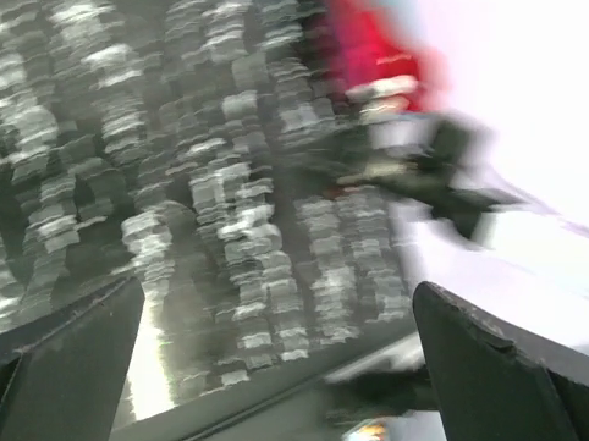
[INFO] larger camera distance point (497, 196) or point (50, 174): point (497, 196)
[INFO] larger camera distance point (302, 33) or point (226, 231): point (302, 33)
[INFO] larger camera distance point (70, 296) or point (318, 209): point (318, 209)
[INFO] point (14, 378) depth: 7.7 centimeters
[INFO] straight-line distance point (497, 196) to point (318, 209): 26.6 centimeters
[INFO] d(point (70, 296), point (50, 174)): 11.6 centimeters
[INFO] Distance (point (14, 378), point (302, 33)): 81.6 centimeters
